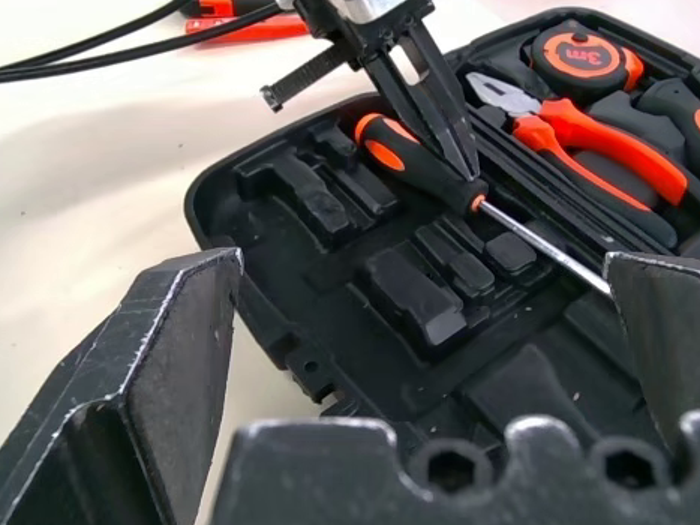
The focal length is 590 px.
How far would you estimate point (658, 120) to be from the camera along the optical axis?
0.29m

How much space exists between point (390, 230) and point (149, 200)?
0.13 m

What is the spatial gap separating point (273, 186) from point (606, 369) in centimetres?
17.3

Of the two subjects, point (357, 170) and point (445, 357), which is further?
point (357, 170)

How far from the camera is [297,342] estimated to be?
0.23 m

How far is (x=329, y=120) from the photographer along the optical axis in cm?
31.1

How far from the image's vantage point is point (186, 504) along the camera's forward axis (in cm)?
7.3

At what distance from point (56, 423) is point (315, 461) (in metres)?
0.03

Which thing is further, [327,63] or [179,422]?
[327,63]

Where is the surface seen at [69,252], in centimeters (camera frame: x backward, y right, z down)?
(-29.4, -13.5, -0.5)

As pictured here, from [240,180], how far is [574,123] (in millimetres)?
170

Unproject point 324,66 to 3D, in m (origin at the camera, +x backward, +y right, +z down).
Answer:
(-0.269, -0.011, -0.089)

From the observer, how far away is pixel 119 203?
1.030 feet

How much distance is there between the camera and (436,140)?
0.26 m

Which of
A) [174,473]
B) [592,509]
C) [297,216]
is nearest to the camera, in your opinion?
[592,509]

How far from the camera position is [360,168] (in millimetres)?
298

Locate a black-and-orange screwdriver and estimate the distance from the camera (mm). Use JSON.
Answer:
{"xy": [400, 153], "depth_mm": 287}

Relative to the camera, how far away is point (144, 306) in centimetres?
7.2
